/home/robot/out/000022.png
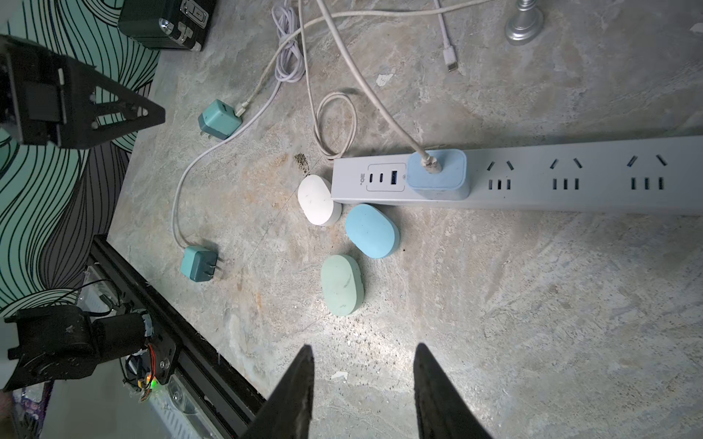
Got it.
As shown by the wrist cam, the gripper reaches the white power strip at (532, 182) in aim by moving up.
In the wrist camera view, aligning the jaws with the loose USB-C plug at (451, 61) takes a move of 0.09 m right and 0.11 m up.
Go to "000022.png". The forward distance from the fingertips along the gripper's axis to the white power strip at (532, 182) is 0.12 m.
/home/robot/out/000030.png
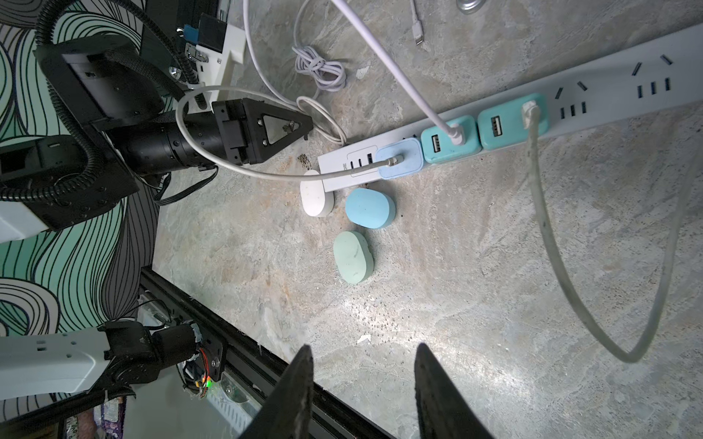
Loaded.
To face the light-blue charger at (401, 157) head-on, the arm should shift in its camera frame up.
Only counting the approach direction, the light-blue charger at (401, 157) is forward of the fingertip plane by 0.15 m.
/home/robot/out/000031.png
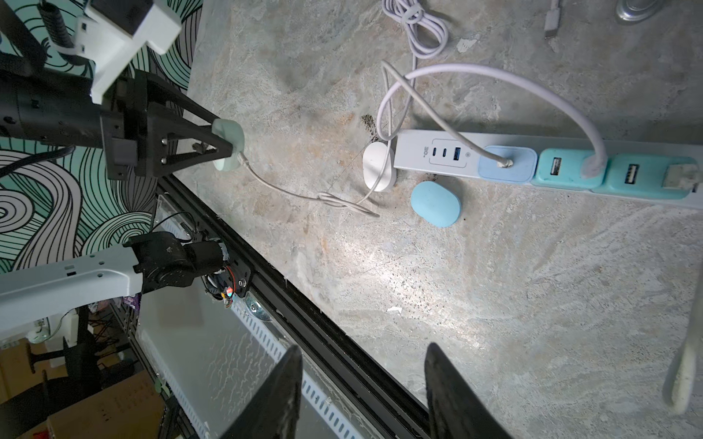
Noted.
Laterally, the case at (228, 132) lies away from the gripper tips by 0.15 m left.
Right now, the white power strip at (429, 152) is 0.23 m from the gripper tips.
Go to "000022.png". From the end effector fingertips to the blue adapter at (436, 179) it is 0.13 m.
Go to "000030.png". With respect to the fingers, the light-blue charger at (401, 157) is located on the right.
